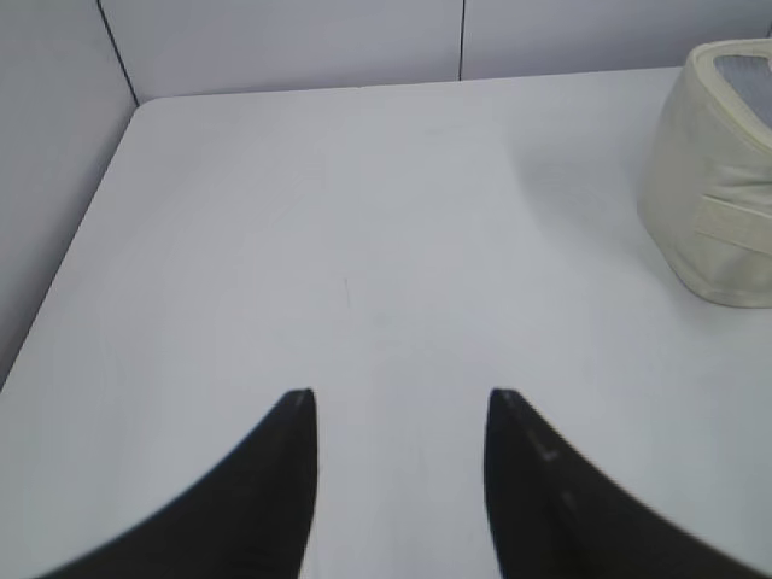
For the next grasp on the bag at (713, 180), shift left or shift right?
right

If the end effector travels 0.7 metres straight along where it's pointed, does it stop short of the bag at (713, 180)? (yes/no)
no

